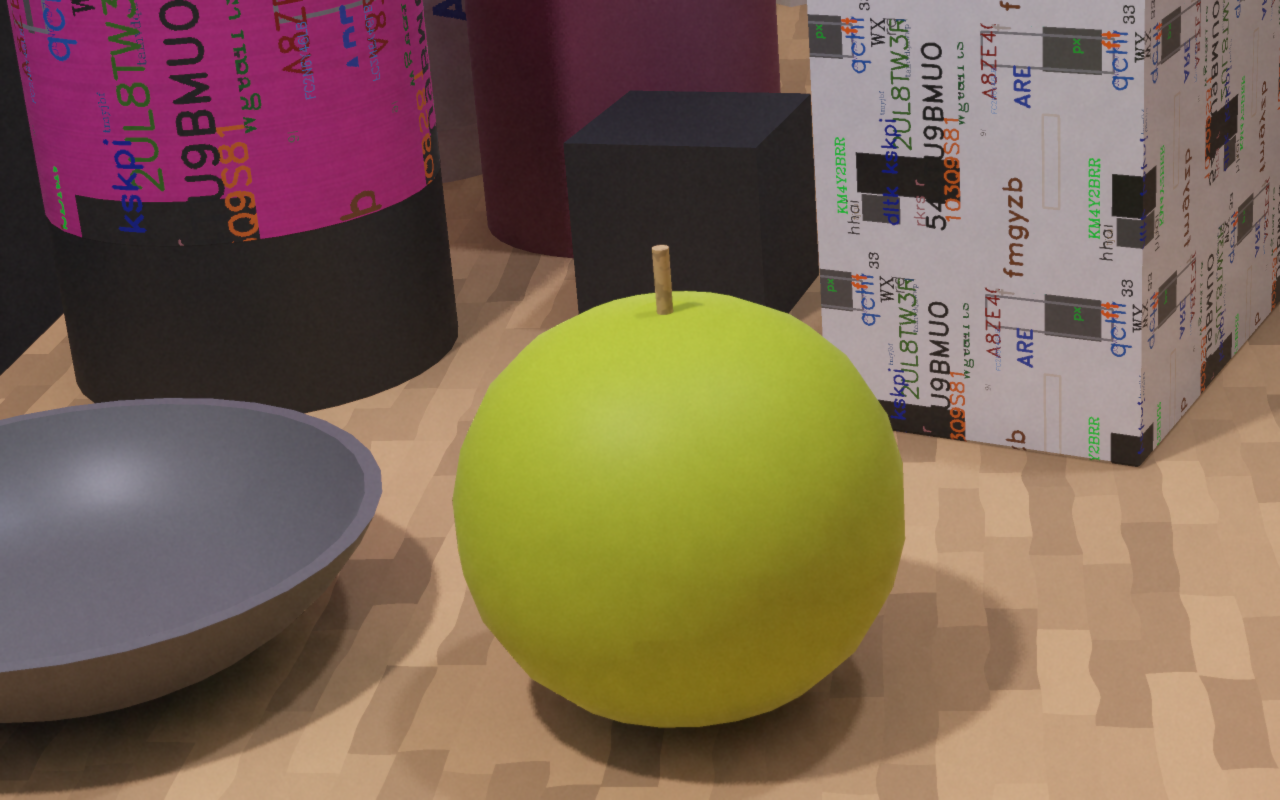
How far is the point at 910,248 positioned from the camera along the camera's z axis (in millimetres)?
438

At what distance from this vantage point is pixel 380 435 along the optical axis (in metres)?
0.47

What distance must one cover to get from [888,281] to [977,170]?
0.100ft

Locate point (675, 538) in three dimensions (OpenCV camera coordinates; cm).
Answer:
(0.5, 1.9, 31.9)

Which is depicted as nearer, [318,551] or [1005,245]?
[318,551]

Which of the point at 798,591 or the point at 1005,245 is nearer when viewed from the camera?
the point at 798,591

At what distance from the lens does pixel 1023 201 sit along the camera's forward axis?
42.2cm

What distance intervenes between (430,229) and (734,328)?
17.9 centimetres

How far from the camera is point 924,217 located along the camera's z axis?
434 millimetres

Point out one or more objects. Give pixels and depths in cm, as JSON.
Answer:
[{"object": "cube", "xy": [695, 196], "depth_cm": 50.0}]

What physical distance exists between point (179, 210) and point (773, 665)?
0.20 meters

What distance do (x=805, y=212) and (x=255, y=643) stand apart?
0.696 feet

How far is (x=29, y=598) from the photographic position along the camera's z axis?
0.41 m

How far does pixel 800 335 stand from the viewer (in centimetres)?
34.2

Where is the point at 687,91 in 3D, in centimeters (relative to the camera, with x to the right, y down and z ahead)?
(1.1, -7.3, 53.9)

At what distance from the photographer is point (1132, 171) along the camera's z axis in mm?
409

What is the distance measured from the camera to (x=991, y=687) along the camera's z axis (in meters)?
0.36

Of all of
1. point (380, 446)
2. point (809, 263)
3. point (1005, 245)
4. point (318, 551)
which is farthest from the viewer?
point (809, 263)
